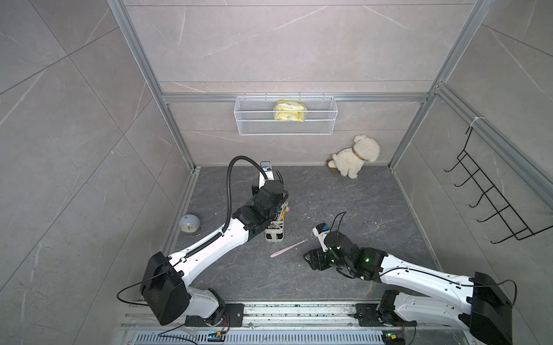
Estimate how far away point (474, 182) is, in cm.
73.5
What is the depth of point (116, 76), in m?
0.712
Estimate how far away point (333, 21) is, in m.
0.730
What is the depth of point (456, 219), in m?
0.831
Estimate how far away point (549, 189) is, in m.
0.518
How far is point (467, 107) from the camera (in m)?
0.754
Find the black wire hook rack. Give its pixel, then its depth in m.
(464, 153), 0.775 m
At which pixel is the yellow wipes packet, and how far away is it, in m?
(287, 110), 0.895 m
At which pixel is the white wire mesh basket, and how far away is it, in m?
(265, 115), 0.917 m
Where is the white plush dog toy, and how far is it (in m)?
(349, 162), 1.116 m
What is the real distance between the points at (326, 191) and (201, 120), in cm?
73.9
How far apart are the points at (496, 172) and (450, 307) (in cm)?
47.5
